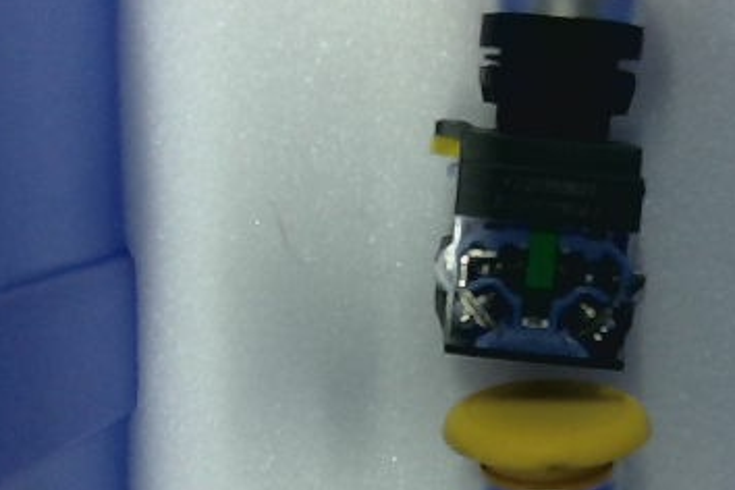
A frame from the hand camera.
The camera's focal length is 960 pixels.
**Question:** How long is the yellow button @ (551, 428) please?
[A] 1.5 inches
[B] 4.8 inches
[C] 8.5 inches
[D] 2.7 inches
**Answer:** A

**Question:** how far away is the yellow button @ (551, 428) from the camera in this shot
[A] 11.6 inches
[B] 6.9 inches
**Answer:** B

